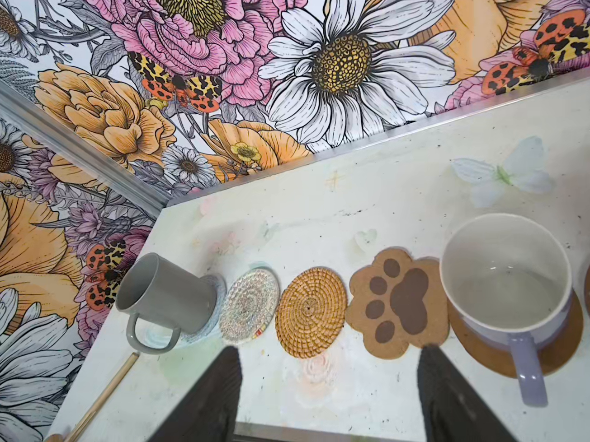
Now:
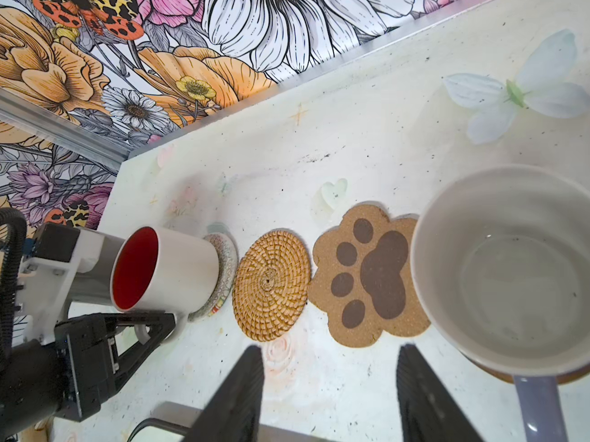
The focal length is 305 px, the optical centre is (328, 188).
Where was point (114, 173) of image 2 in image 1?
[152, 217]
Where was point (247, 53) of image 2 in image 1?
[295, 130]
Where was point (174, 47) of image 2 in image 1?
[239, 120]
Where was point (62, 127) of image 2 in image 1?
[119, 174]
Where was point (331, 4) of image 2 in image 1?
[367, 102]
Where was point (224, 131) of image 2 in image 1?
[267, 187]
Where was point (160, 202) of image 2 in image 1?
[202, 244]
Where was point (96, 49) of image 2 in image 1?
[176, 117]
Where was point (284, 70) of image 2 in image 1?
[321, 144]
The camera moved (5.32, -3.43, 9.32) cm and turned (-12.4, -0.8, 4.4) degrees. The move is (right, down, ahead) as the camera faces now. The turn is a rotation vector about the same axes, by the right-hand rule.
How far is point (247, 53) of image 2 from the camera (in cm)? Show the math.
Same point in image 1: (295, 130)
Lens distortion: small, but non-square pixels can throw off triangulation
Depth ≈ 45.6 cm
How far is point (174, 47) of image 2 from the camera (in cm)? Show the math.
Same point in image 1: (239, 120)
Lens distortion: small, but non-square pixels can throw off triangulation
Depth ≈ 45.6 cm
